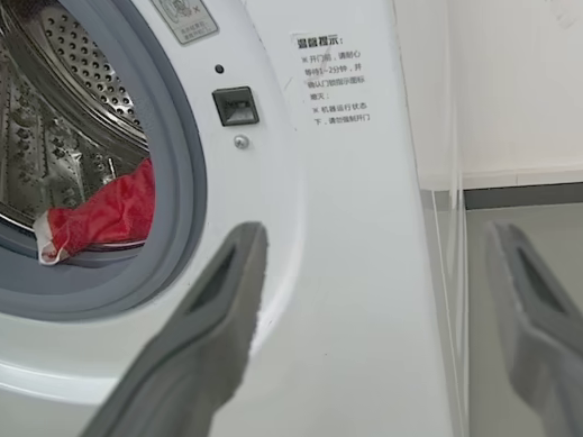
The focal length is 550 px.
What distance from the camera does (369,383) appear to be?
1.347 feet

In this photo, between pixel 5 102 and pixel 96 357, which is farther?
pixel 5 102

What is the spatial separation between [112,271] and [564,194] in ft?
2.524

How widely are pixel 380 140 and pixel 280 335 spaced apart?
0.573ft

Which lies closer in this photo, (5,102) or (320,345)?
(320,345)

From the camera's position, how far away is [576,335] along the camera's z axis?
8.0 centimetres

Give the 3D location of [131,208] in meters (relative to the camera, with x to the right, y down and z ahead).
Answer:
(-0.150, -0.011, 0.552)

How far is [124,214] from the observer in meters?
0.552

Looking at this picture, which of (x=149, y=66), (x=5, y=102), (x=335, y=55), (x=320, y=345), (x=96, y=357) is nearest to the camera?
(x=335, y=55)

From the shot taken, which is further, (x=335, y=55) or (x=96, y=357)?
(x=96, y=357)

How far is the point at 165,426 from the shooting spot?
7.4cm

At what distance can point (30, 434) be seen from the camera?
58.3cm

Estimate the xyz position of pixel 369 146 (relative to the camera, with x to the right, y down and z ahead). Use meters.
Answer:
(0.041, -0.039, 0.294)

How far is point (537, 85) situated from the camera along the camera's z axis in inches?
32.70

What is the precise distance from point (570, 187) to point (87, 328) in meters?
0.786

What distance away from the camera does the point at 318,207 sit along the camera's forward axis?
0.326m

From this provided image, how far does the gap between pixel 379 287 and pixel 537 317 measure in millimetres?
269

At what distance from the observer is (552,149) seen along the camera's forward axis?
2.897 feet

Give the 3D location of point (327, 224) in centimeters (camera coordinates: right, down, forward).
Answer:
(2.1, 0.3, 33.1)

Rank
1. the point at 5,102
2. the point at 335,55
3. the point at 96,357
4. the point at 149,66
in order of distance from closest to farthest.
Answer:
the point at 335,55 → the point at 149,66 → the point at 96,357 → the point at 5,102

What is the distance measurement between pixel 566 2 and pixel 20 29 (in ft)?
2.389

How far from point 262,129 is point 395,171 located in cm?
8.3

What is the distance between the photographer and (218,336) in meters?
0.086
